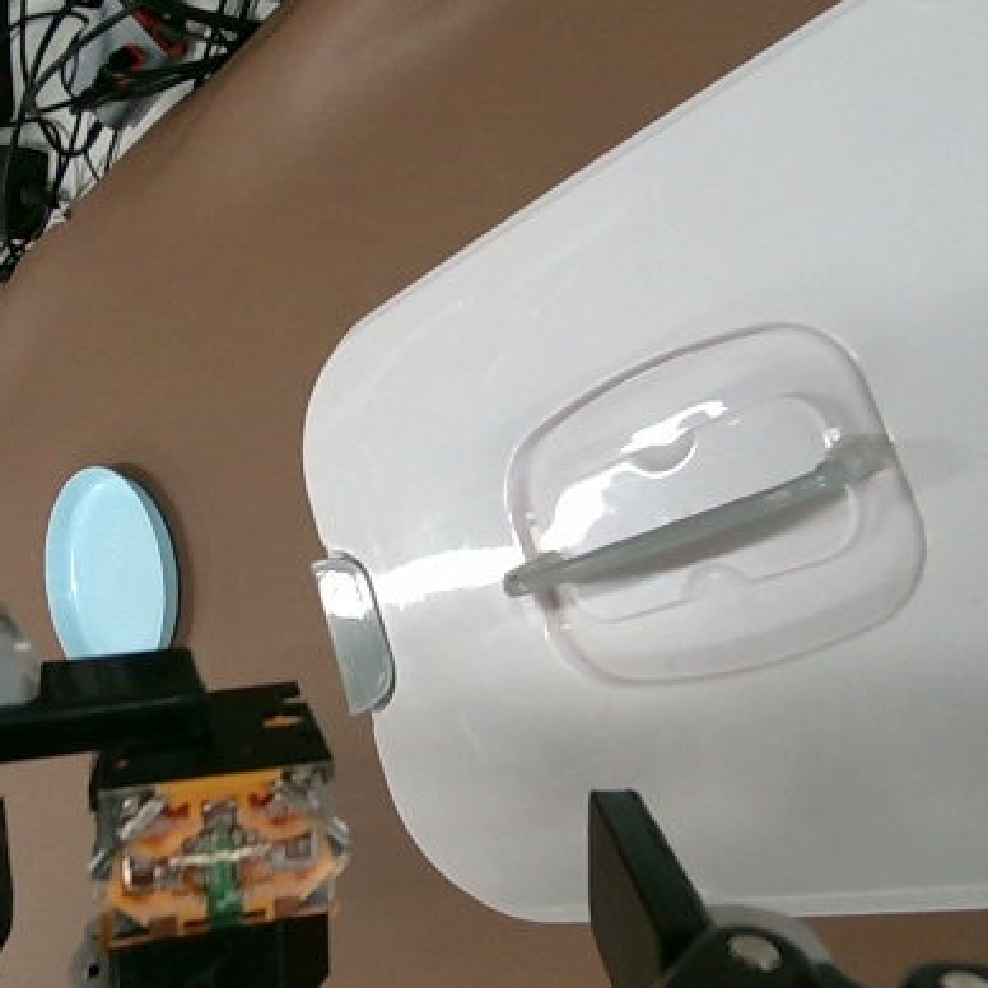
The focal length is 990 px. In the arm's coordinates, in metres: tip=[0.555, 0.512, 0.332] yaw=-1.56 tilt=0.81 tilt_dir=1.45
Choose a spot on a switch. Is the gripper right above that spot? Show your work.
Switch: pixel (217, 856)
Where the gripper would land: (760, 642)
Gap right in the picture ≈ -0.023 m
Gap up in the picture ≈ -0.015 m
Picture right, in the arm's axes = (cos(yaw), sin(yaw)) = (cos(-1.56), sin(-1.56)) = (0.011, -1.000)
Picture up, in the arm's axes = (-sin(yaw), cos(yaw)) = (1.000, 0.011)
Move = gap right * picture right + gap up * picture up = -0.023 * (0.011, -1.000) + (-0.015) * (1.000, 0.011) = (-0.015, 0.023) m
Target = tip + move = (0.555, 0.512) + (-0.015, 0.023) = (0.540, 0.535) m
Length of the move = sqrt((-0.015)^2 + 0.023^2) = 0.027 m
Lined up (within 0.02 m)? 0.027 >= 0.02, so no
